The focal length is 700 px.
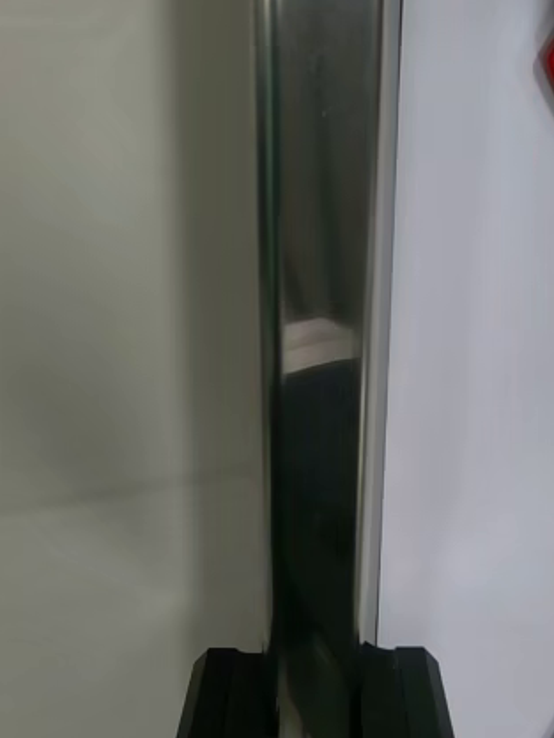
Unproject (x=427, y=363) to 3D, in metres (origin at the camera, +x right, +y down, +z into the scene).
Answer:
(0.023, -0.001, 0.107)

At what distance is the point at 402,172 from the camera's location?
0.094 metres

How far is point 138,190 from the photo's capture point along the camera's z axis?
90mm

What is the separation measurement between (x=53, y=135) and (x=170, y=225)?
0.018 metres

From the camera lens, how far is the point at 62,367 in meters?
0.098

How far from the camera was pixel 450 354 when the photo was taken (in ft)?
0.350

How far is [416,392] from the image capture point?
10.8cm

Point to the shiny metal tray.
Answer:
(324, 117)

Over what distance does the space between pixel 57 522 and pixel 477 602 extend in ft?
0.248

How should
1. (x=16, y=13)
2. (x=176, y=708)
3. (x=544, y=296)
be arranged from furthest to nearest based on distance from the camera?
(x=176, y=708) → (x=544, y=296) → (x=16, y=13)

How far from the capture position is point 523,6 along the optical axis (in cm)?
8.7

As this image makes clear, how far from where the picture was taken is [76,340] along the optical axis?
9.7cm

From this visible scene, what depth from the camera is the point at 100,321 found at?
3.79 inches

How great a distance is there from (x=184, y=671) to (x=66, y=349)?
0.062 meters

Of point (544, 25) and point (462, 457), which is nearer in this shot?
point (544, 25)

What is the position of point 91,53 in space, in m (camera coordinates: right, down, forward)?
(-0.022, -0.038, 0.083)

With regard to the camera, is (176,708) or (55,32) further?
(176,708)

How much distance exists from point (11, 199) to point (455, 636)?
0.350 feet
